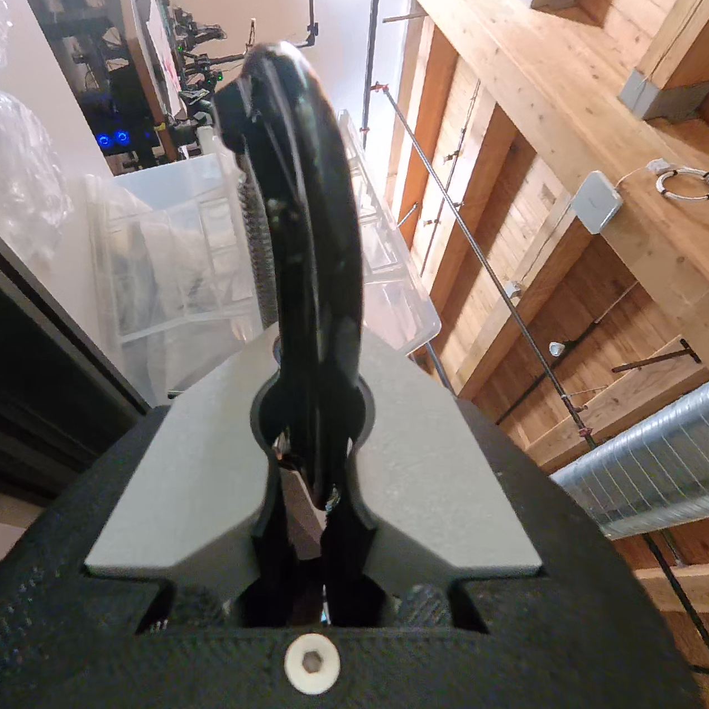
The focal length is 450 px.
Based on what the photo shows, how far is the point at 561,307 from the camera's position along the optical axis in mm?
4045

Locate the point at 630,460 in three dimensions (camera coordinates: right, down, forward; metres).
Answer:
(1.347, 0.529, 2.396)

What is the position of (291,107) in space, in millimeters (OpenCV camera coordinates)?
(-12, -45, 81)

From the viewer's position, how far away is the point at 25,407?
0.224 meters

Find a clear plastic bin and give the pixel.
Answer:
(181, 265)

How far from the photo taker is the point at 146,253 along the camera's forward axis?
51.0 cm

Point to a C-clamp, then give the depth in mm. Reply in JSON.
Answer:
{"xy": [305, 242], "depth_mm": 89}

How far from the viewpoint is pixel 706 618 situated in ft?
11.189

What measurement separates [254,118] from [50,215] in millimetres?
270

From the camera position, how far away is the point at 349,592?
0.484ft

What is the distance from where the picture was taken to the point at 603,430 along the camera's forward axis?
3513 mm

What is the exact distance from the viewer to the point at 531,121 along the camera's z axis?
2.828 meters

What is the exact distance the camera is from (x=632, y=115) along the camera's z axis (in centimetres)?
262.5

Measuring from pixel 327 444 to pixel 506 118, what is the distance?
4.378m

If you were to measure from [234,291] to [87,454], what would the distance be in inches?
9.87
